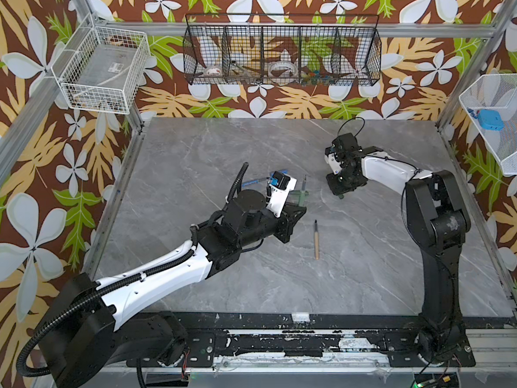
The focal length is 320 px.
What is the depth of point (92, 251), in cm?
96.4
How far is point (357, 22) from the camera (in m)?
0.95
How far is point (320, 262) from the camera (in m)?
0.89
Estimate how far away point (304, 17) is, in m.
0.94
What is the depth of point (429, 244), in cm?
57.6
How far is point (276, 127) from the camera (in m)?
1.23
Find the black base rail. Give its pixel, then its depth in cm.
(218, 340), 77.2 cm
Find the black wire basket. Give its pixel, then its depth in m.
(227, 48), 0.986 m
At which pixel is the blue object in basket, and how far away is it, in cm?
(491, 119), 87.2 cm
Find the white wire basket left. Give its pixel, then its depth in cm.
(102, 69), 87.4 cm
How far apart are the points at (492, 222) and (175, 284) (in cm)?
96.1
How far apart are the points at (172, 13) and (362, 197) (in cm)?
80.8
